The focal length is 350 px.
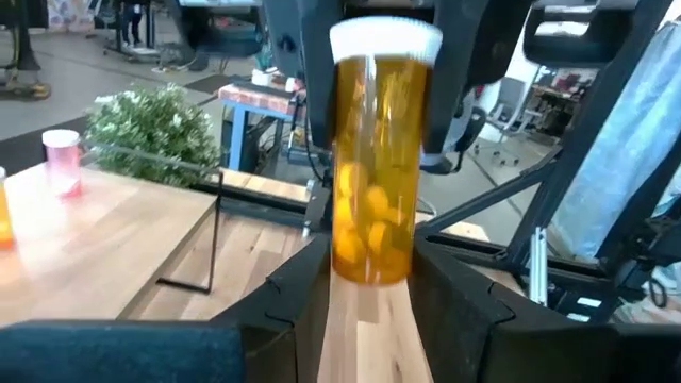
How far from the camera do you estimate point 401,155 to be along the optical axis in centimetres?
9.2

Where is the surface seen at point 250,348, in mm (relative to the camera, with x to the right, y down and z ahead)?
(-9, 15, 34)

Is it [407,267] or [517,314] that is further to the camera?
[407,267]

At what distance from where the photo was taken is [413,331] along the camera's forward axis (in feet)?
1.590

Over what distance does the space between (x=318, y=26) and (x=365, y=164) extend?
4.7 centimetres

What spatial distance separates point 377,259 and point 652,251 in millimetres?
769

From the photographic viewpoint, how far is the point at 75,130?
8.789ft

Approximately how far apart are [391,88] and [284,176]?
2.313 meters

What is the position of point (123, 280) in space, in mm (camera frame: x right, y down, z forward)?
(-168, 66, 263)

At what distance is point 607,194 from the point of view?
2574mm

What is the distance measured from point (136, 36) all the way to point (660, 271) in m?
6.447

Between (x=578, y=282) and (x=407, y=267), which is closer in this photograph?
(x=407, y=267)

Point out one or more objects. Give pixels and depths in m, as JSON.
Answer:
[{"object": "orange bottle", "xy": [371, 160], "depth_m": 0.092}]

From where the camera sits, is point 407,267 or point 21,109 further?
point 21,109

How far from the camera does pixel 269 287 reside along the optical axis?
0.230ft

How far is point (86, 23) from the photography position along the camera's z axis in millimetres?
5415

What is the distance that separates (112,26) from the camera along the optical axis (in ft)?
17.522

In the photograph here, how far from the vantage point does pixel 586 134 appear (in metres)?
0.549
